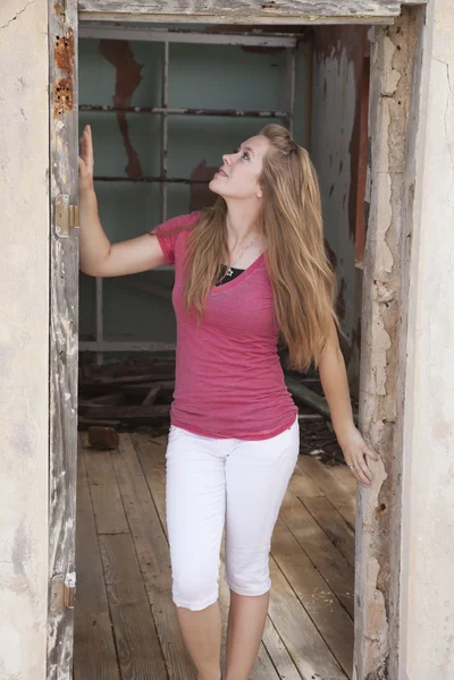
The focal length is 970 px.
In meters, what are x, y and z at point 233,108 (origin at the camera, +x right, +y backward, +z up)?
(0.06, -9.52, 2.29)

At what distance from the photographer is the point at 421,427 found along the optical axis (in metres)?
2.98

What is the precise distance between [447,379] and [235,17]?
1247 millimetres

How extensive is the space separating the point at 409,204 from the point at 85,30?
6337 millimetres

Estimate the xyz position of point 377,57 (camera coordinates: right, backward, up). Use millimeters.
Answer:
(469, -3016, 884)

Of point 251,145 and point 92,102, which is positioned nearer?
point 251,145

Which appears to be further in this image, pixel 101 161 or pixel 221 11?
pixel 101 161

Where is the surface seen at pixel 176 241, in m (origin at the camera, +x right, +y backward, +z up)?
(-0.16, -3.07, 0.31)

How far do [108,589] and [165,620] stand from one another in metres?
0.41

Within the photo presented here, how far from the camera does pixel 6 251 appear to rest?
272cm

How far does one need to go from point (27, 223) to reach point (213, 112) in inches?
258

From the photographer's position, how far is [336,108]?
28.0 ft

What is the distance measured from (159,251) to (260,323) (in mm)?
410

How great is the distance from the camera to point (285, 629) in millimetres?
3871

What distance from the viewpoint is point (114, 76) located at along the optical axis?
9.30 m

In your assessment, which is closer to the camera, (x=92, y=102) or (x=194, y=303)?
(x=194, y=303)

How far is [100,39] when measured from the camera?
30.0 feet

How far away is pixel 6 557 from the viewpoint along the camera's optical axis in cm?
284

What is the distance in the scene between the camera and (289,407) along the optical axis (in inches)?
121

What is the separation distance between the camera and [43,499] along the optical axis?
284cm

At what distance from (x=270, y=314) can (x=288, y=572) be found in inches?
75.5
